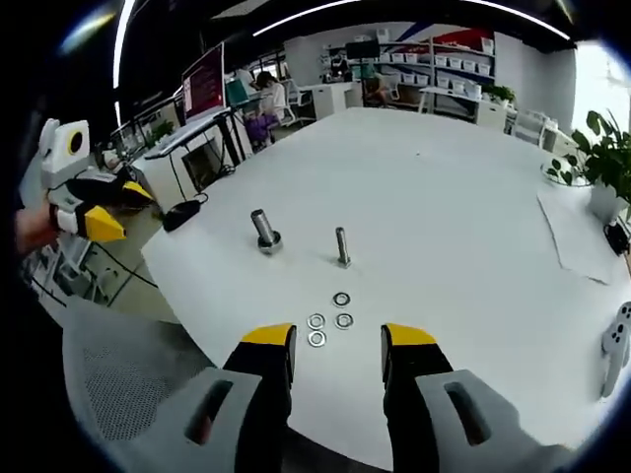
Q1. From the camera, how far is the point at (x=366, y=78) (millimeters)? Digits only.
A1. 3057

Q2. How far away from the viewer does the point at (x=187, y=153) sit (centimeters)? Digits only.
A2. 157.0

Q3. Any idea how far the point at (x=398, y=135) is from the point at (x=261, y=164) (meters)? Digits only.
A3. 0.436

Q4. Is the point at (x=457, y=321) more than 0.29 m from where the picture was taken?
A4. No.

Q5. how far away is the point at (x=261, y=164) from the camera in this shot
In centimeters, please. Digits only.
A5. 55.2

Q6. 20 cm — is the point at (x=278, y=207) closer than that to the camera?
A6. No.

